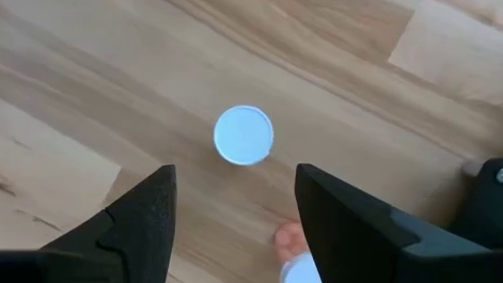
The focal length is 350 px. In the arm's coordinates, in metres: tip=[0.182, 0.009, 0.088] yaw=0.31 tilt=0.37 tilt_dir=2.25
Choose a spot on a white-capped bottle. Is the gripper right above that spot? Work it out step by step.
White-capped bottle: at (244, 135)
Going straight down, the gripper lands at: (246, 159)
Gap right in the picture ≈ -0.001 m
Gap up in the picture ≈ 0.011 m
Picture right, in the arm's axes = (cos(yaw), sin(yaw)) = (cos(0.31), sin(0.31)) = (0.952, 0.305)
Picture up, in the arm's axes = (-sin(yaw), cos(yaw)) = (-0.305, 0.952)
Move = gap right × picture right + gap up × picture up = -0.001 × (0.952, 0.305) + 0.011 × (-0.305, 0.952) = (-0.004, 0.010) m
Goal = tip + move = (0.182, 0.009) + (-0.004, 0.010) = (0.178, 0.019) m
Length of the move = √((-0.004)² + 0.010²) = 0.011 m
Lined up (within 0.02 m)? 0.011 < 0.02, so yes
